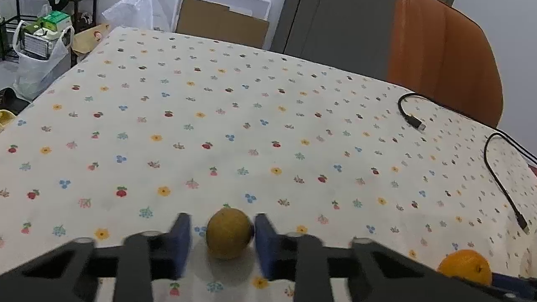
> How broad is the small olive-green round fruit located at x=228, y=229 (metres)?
My estimate is 0.023 m.
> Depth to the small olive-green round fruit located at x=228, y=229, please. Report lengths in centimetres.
I'd say 15.3 cm.
